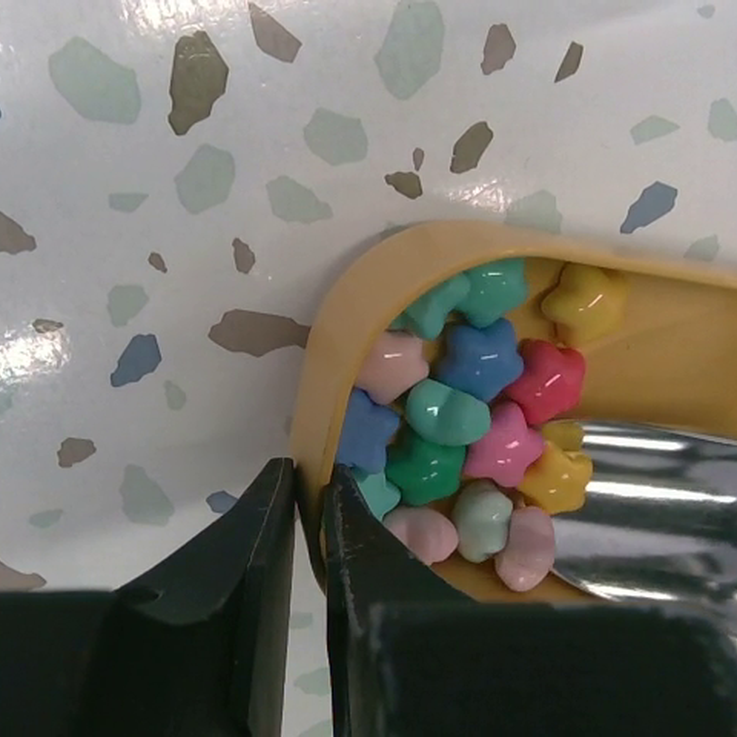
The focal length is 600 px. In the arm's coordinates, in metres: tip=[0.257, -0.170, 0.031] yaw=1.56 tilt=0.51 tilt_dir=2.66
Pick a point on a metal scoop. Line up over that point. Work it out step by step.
Metal scoop: pixel (710, 522)
Where the gripper would land: (310, 472)
Error right in the image ≈ 0.112 m
Error up in the image ≈ -0.023 m
Image right, in the arm's axes = (cos(yaw), sin(yaw)) = (cos(1.56), sin(1.56)) = (0.011, 1.000)
Image up, in the arm's axes = (-sin(yaw), cos(yaw)) = (-1.000, 0.011)
Move = error right × image right + error up × image up = 0.112 × (0.011, 1.000) + (-0.023) × (-1.000, 0.011) = (0.024, 0.112) m
Target = tip + move = (0.257, -0.170) + (0.024, 0.112) = (0.281, -0.058) m
Length of the move = √(0.024² + 0.112²) = 0.115 m
Lined up before moving (within 0.02 m)? 0.115 ≥ 0.02, so no
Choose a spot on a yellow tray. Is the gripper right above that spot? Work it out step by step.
Yellow tray: pixel (717, 352)
Where the gripper would land: (310, 472)
Error right in the image ≈ 0.142 m
Error up in the image ≈ 0.014 m
Image right, in the arm's axes = (cos(yaw), sin(yaw)) = (cos(1.56), sin(1.56)) = (0.011, 1.000)
Image up, in the arm's axes = (-sin(yaw), cos(yaw)) = (-1.000, 0.011)
Move = error right × image right + error up × image up = 0.142 × (0.011, 1.000) + 0.014 × (-1.000, 0.011) = (-0.012, 0.142) m
Target = tip + move = (0.257, -0.170) + (-0.012, 0.142) = (0.245, -0.028) m
Length of the move = √((-0.012)² + 0.142²) = 0.143 m
Lined up (within 0.02 m)? 0.143 ≥ 0.02, so no
